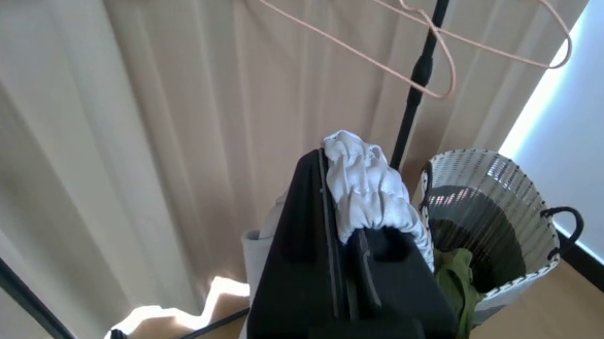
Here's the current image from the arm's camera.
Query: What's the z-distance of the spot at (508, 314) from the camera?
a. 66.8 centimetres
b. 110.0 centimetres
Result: b
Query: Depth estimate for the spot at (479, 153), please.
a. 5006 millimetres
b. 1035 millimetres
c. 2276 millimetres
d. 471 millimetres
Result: b
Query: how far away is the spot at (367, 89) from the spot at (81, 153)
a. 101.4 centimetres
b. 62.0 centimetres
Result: b
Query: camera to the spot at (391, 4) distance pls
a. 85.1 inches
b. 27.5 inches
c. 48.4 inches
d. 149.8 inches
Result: b
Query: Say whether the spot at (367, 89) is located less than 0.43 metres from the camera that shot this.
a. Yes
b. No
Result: b
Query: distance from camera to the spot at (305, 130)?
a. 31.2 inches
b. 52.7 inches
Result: a
